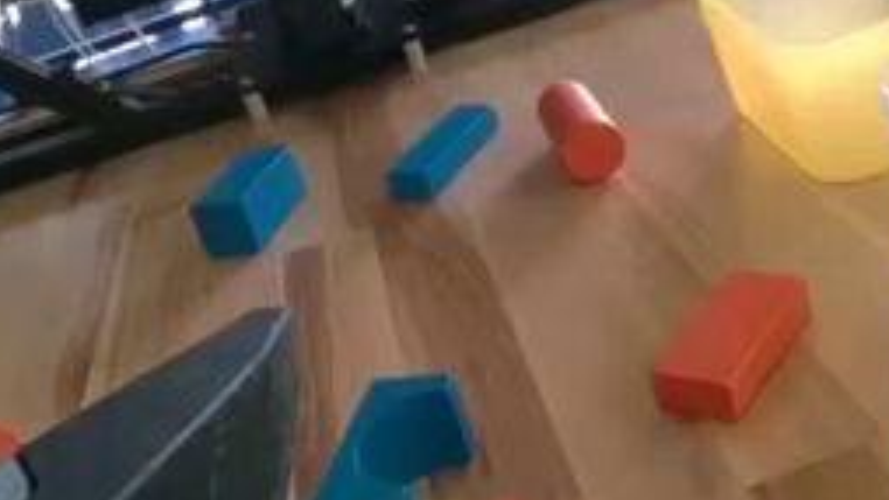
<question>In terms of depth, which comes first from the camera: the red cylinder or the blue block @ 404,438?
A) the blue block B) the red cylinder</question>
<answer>A)</answer>
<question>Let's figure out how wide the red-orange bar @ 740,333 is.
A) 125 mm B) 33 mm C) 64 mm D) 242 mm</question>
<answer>B)</answer>
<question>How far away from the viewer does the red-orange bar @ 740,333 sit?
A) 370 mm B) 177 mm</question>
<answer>A)</answer>
